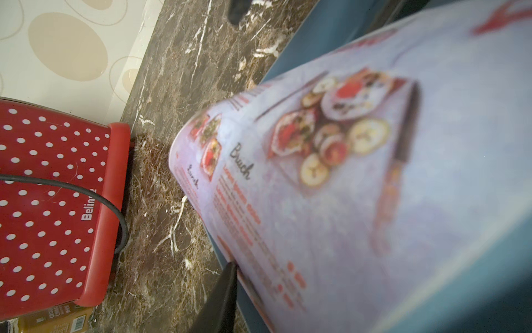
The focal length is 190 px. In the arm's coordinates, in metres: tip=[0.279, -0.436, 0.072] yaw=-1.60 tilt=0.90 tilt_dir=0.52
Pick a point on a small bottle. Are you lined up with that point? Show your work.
Small bottle: at (65, 318)
Where the gripper would land if lowered vertically: (263, 271)
Gap right in the image: about -0.383 m
Gap up in the image: about -0.113 m
Image right, in the arm's axes = (cos(yaw), sin(yaw)) = (cos(-1.60), sin(-1.60)) = (-0.029, -1.000)
Image up, in the arm's axes = (-sin(yaw), cos(yaw)) = (1.000, -0.029)
Move = gap right * image right + gap up * image up = -0.383 * (-0.029, -1.000) + (-0.113) * (1.000, -0.029) = (-0.102, 0.386) m
Goal = tip + move = (0.279, -0.436) + (-0.102, 0.386) = (0.177, -0.050) m
Length of the move = sqrt((-0.102)^2 + 0.386^2) = 0.399 m
Lined up (within 0.02 m)? 0.399 >= 0.02, so no
